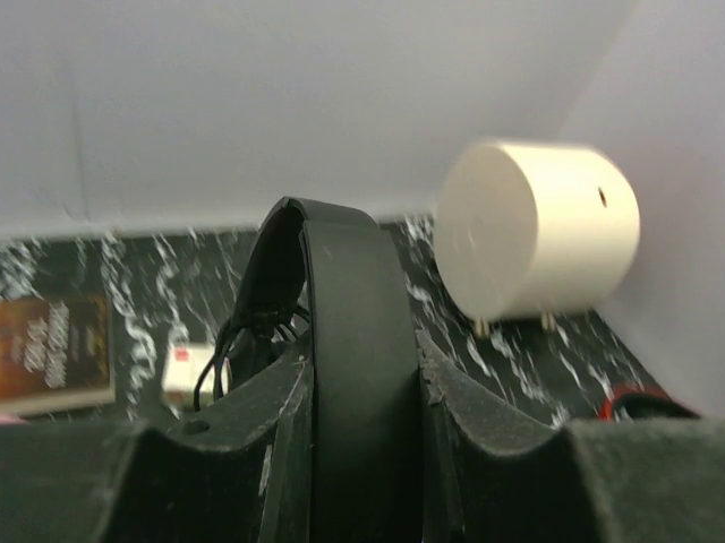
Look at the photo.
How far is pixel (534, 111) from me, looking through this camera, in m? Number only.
0.86
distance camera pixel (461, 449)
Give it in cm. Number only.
7
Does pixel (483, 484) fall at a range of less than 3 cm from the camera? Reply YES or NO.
NO
